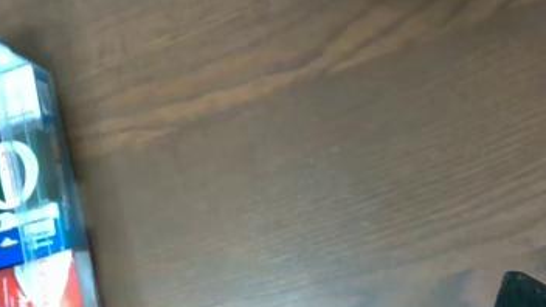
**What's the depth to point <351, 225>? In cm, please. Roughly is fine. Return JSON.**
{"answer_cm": 41}

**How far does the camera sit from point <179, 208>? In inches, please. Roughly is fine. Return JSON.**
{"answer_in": 17}

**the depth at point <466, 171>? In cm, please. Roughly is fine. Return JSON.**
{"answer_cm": 40}

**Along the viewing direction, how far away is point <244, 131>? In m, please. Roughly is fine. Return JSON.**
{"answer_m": 0.43}

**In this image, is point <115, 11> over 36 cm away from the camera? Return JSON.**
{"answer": true}

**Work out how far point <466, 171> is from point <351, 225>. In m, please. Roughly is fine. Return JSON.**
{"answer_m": 0.10}

